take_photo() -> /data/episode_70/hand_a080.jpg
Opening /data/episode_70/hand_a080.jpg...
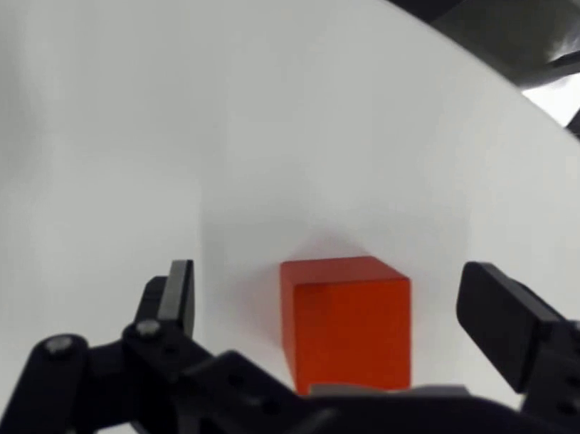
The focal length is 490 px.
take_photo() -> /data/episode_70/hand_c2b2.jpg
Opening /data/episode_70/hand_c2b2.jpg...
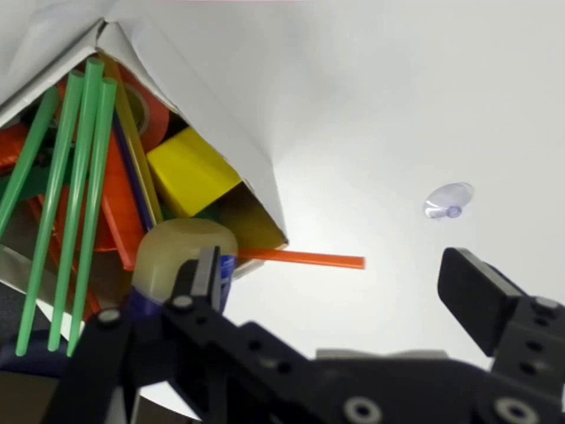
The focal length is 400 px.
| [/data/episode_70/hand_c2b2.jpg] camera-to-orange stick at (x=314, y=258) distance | 0.270 m |
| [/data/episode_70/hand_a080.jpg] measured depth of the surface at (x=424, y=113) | 0.253 m |
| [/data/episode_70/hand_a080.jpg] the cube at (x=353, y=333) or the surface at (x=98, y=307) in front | the cube at (x=353, y=333) |
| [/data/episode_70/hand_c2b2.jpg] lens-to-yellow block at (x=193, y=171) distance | 0.256 m |
